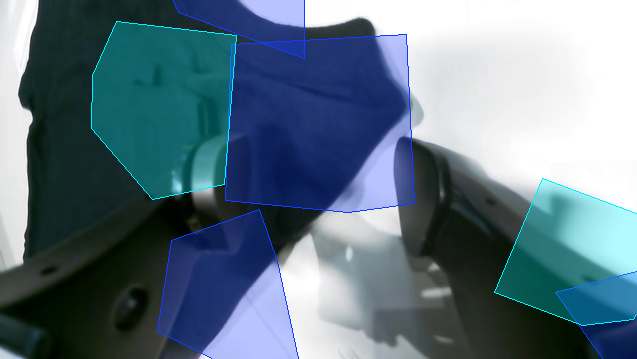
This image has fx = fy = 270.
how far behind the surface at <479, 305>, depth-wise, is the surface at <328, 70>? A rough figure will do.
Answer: 46 millimetres.
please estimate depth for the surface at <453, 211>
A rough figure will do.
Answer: 73 millimetres.
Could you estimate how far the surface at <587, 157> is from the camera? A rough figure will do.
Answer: 87 millimetres.
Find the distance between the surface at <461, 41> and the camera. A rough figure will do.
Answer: 102 millimetres.
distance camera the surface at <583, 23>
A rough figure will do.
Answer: 85 millimetres.
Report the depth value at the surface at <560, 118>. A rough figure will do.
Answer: 89 millimetres.
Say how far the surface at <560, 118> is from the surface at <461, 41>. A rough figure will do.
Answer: 43 millimetres.
